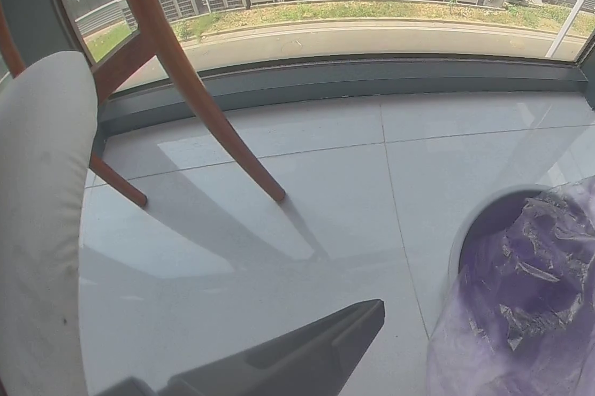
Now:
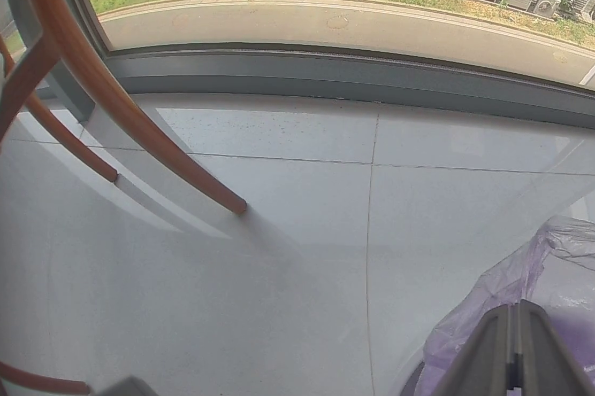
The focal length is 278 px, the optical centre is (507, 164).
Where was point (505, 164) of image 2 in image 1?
[492, 127]
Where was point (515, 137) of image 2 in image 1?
[494, 105]
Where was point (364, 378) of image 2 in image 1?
[415, 317]
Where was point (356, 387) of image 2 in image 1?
[409, 327]
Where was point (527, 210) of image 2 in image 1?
[517, 161]
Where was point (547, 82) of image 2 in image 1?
[512, 56]
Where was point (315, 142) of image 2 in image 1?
[331, 135]
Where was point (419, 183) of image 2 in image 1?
[426, 152]
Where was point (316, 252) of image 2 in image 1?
[353, 222]
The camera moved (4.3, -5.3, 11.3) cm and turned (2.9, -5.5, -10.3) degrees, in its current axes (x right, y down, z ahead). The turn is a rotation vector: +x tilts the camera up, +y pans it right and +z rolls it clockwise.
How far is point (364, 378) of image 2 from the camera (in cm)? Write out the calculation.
Match in image 1: (415, 317)
Lens distortion: too large to triangulate
Depth: about 30.6 cm
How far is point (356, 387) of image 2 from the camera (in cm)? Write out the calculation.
Match in image 1: (409, 327)
Lens distortion: too large to triangulate
Depth: about 29.5 cm
